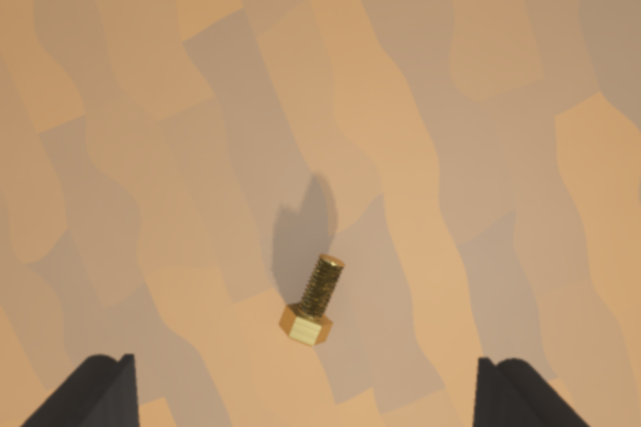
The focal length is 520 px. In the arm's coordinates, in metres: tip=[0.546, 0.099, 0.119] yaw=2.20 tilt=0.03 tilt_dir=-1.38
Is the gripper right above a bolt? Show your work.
Bolt: pixel (312, 308)
Spot straight below the gripper: (314, 252)
Error right in the picture: about 0.000 m
Error up in the picture: about -0.020 m
Picture right, in the arm's axes = (cos(yaw), sin(yaw)) = (cos(2.20), sin(2.20)) = (-0.589, 0.808)
Picture up, in the arm's axes = (-sin(yaw), cos(yaw)) = (-0.808, -0.589)
Move = error right * picture right + error up * picture up = 0.000 * (-0.589, 0.808) + (-0.020) * (-0.808, -0.589) = (0.016, 0.012) m
Goal = tip + move = (0.546, 0.099) + (0.016, 0.012) = (0.562, 0.111) m
Distance to move = sqrt(0.016^2 + 0.012^2) = 0.02000 m
Lined up (within 0.02 m)? 0.02000 >= 0.02, so no
